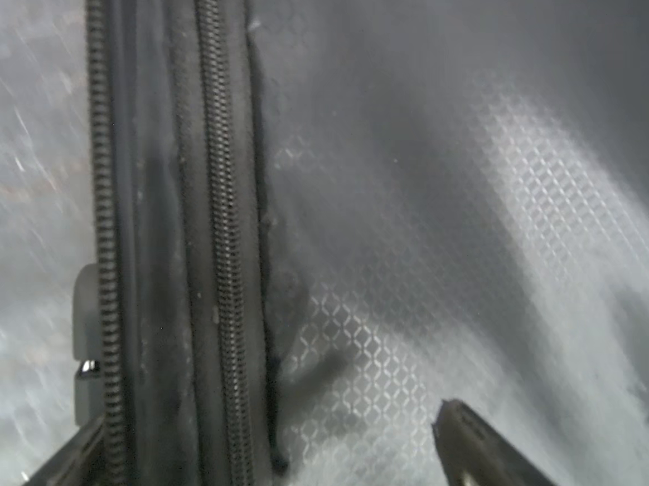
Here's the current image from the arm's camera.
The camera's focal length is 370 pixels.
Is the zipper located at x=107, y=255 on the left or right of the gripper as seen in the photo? left
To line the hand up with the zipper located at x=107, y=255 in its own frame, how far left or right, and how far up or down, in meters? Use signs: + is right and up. [-0.042, 0.041]
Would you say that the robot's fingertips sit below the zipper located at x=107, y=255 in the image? yes
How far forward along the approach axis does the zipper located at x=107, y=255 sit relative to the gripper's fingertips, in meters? 0.016
